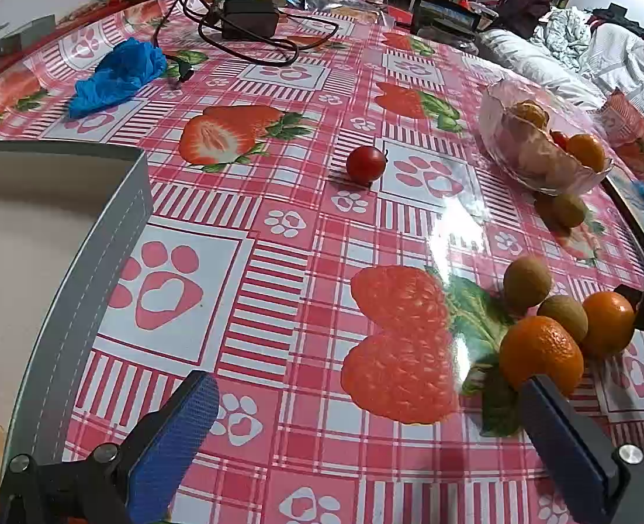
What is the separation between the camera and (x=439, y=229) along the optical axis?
188 millimetres

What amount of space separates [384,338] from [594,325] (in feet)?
0.348

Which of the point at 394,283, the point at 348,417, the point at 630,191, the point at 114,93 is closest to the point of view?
the point at 348,417

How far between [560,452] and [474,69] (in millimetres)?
537

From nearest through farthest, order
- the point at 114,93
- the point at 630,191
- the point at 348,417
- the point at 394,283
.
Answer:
the point at 348,417 < the point at 394,283 < the point at 114,93 < the point at 630,191

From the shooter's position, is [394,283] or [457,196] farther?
[457,196]

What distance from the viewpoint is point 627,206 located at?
0.262 metres

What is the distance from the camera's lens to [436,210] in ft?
0.650

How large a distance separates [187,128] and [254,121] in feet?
0.150

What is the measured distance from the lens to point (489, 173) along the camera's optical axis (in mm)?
242

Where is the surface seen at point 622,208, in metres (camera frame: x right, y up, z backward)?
(0.300, 0.059, -0.266)

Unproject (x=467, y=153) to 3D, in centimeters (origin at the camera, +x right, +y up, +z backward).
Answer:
(11.1, 8.6, -25.4)

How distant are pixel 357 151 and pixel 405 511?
0.174 metres

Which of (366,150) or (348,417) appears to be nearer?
(348,417)

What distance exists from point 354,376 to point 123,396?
0.085 meters

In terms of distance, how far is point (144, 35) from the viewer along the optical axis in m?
0.345

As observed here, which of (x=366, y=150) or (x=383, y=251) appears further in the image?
(x=366, y=150)

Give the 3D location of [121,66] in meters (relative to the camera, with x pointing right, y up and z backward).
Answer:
(-0.178, 0.167, -0.242)

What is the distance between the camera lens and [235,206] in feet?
0.570

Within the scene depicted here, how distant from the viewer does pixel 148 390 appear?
11.0 centimetres

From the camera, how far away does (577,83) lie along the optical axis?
1.189 metres

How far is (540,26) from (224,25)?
2.640 m

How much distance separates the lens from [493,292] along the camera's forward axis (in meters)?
0.165
